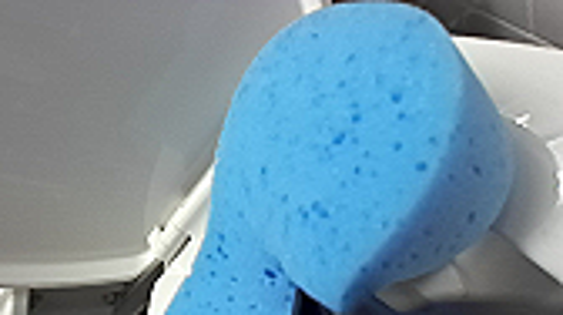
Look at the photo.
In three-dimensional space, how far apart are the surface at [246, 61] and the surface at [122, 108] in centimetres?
About 9.7 centimetres.

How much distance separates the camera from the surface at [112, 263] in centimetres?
About 27.8 centimetres.

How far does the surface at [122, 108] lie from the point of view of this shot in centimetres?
About 21.1 centimetres.

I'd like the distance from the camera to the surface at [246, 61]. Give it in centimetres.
About 22.1 centimetres.

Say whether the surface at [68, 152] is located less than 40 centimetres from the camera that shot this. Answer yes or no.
Yes.

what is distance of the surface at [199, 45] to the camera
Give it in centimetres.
About 20.5 centimetres.

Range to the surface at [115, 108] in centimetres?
About 21.0 centimetres.

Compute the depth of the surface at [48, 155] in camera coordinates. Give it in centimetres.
About 21.1 centimetres.

